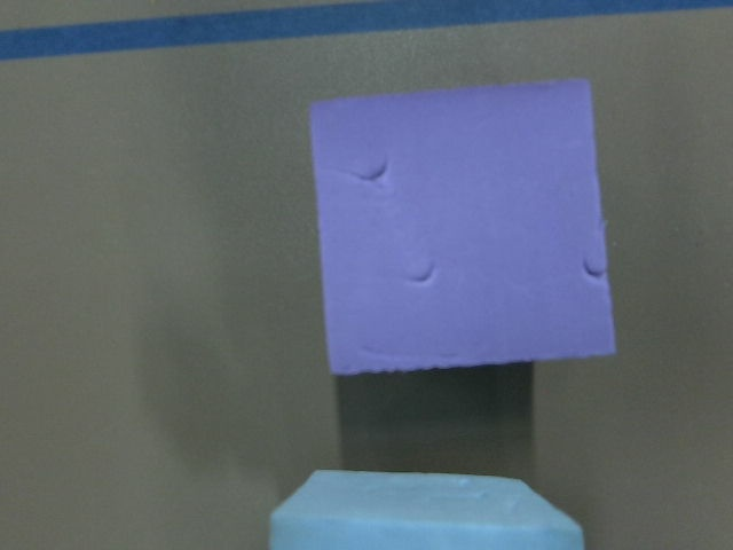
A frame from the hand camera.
Out of the purple block located at (458,229) and pixel (586,453), the one further from the camera is pixel (586,453).
The z-distance from the camera to pixel (632,115) is 17.1 centimetres.
Between pixel (107,465) and pixel (598,224), the one that lies farther from the camera is pixel (107,465).
Looking through the camera, pixel (402,516) is about 10.7 centimetres away.
The z-distance from the camera to pixel (616,525) is 17.2 centimetres.
In camera coordinates, pixel (526,497) has a depth of 13.1 centimetres.
